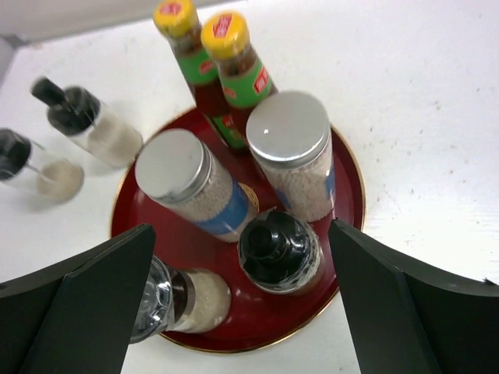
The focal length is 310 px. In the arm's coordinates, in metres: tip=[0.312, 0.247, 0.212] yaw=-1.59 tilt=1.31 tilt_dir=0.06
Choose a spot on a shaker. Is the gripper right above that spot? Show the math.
Shaker: pixel (30, 167)
Spot straight below the gripper: (271, 255)
Error right in the image: about -0.317 m
Error up in the image: about 0.142 m
Image right, in the arm's axes = (cos(yaw), sin(yaw)) = (cos(-1.59), sin(-1.59)) = (-0.019, -1.000)
Image up, in the arm's axes = (-sin(yaw), cos(yaw)) = (1.000, -0.019)
Move = error right * image right + error up * image up = -0.317 * (-0.019, -1.000) + 0.142 * (1.000, -0.019) = (0.148, 0.314) m
New position = tip + move = (0.312, 0.247) + (0.148, 0.314) = (0.460, 0.561) m
Length of the move = sqrt(0.148^2 + 0.314^2) = 0.347 m
Lined up (within 0.02 m)? 0.347 >= 0.02, so no
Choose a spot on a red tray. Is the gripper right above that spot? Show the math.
Red tray: pixel (262, 319)
Spot straight below the gripper: (271, 255)
Error right in the image: about -0.042 m
Error up in the image: about -0.036 m
Image right, in the arm's axes = (cos(yaw), sin(yaw)) = (cos(-1.59), sin(-1.59)) = (-0.019, -1.000)
Image up, in the arm's axes = (-sin(yaw), cos(yaw)) = (1.000, -0.019)
Move = error right * image right + error up * image up = -0.042 * (-0.019, -1.000) + (-0.036) * (1.000, -0.019) = (-0.035, 0.043) m
New position = tip + move = (0.312, 0.247) + (-0.035, 0.043) = (0.277, 0.290) m
Length of the move = sqrt((-0.035)^2 + 0.043^2) = 0.055 m
Lined up (within 0.02 m)? 0.055 >= 0.02, so no
